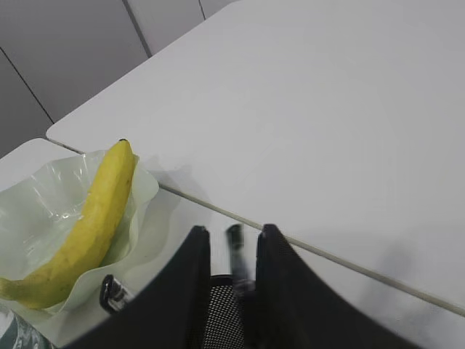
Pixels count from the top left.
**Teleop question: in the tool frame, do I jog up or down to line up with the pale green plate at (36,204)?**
down

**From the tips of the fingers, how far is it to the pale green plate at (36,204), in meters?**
0.390

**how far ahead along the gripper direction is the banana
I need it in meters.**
0.214

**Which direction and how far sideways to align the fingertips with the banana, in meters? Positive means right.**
-0.135

